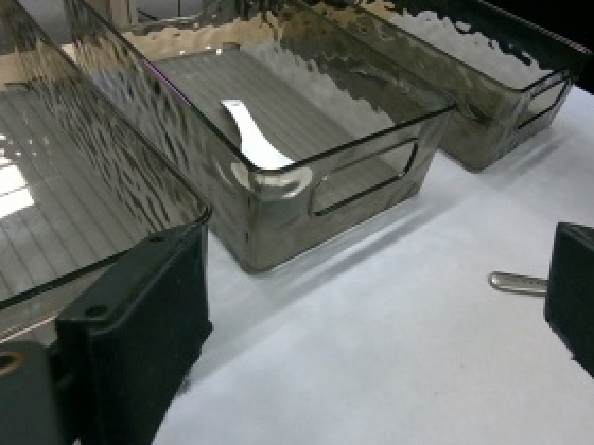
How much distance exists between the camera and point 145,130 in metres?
0.310

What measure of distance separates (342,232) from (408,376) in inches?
3.91

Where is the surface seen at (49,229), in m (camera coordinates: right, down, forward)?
(-0.135, 0.004, 0.267)

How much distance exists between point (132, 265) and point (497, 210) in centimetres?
30.7

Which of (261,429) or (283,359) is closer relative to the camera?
(261,429)

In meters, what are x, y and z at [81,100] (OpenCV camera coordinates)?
(-0.118, -0.068, 0.265)

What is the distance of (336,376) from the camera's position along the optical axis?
0.737 ft

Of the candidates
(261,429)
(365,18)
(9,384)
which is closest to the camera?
(9,384)

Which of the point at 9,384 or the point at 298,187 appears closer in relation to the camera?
the point at 9,384

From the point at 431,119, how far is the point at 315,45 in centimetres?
14.9

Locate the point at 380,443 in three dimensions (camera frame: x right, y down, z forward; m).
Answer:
(0.038, 0.099, 0.204)

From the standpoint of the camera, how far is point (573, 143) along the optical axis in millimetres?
418

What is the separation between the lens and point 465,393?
22.5cm

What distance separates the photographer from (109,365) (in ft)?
0.216

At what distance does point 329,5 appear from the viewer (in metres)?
0.403

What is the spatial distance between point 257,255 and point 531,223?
20.8 centimetres

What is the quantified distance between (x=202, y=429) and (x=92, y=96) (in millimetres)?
173

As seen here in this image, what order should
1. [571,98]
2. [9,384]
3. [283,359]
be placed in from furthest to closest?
[571,98] > [283,359] > [9,384]

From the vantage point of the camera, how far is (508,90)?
30.8 cm

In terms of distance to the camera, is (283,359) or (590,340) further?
(283,359)

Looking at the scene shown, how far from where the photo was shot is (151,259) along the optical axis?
0.083 metres

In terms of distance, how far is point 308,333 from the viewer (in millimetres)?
240

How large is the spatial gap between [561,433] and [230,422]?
15.9 cm
